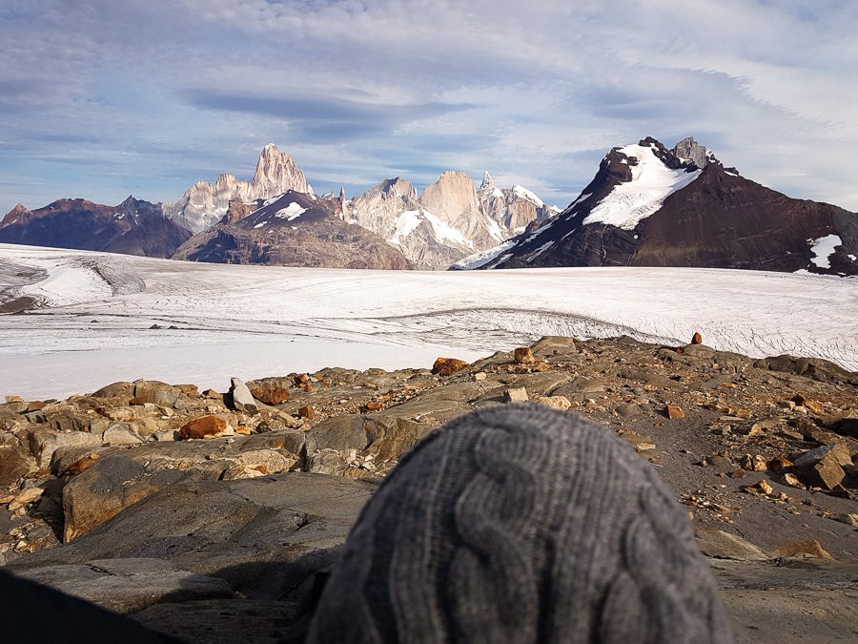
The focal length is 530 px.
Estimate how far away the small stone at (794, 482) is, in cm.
697.3
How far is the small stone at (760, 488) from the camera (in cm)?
674.0
